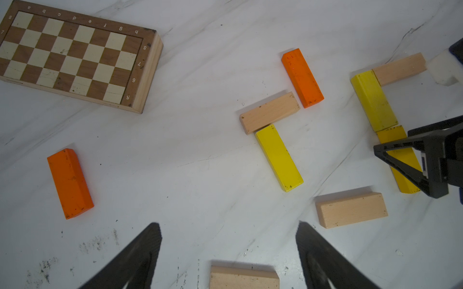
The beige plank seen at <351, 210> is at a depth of 0.22 m.
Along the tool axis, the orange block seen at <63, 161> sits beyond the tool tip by 0.13 m.
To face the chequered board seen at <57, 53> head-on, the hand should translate 0.26 m left and 0.09 m up.
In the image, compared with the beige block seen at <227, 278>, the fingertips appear higher.
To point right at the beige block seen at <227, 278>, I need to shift 0.00 m left and 0.15 m down.
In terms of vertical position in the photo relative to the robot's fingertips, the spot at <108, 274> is further down.
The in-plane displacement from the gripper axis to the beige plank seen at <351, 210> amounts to 0.17 m right and 0.09 m down.
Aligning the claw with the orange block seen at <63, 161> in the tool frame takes 0.23 m left and 0.04 m down.
